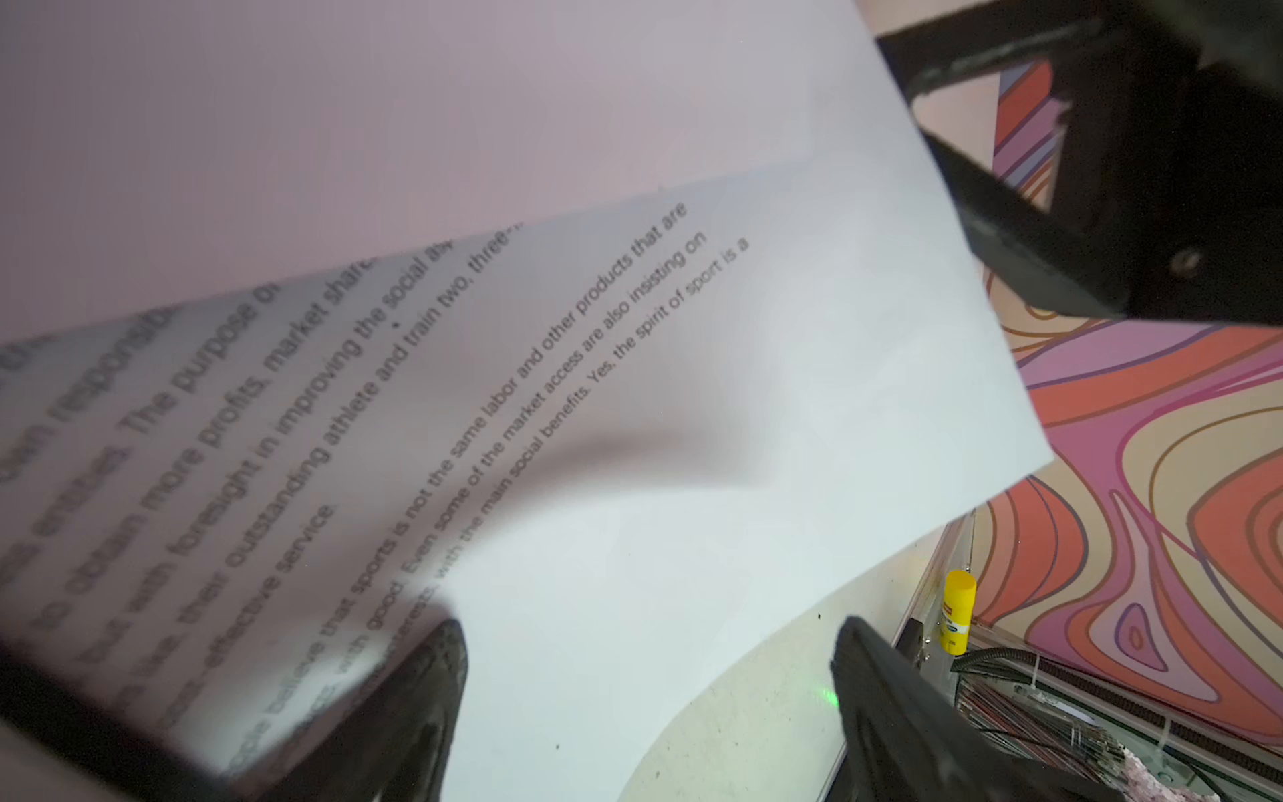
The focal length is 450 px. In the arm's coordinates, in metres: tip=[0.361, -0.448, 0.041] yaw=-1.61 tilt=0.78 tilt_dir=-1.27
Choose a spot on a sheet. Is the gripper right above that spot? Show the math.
Sheet: at (528, 496)
Spot straight below the gripper: (567, 589)
Offset right in the picture ≈ -0.009 m
Offset up in the picture ≈ 0.027 m
Picture right, in the arm's axes = (cos(yaw), sin(yaw)) = (cos(-1.61), sin(-1.61)) = (-0.039, -0.999)
Picture up, in the arm's axes = (-sin(yaw), cos(yaw)) = (0.999, -0.039)
Move = offset right × picture right + offset up × picture up = -0.009 × (-0.039, -0.999) + 0.027 × (0.999, -0.039) = (0.027, 0.008) m
New position = tip + move = (0.361, -0.448) + (0.027, 0.008) = (0.388, -0.440) m
Distance to move = √(0.027² + 0.008²) = 0.028 m
Lined up (within 0.02 m)? 0.028 ≥ 0.02, so no
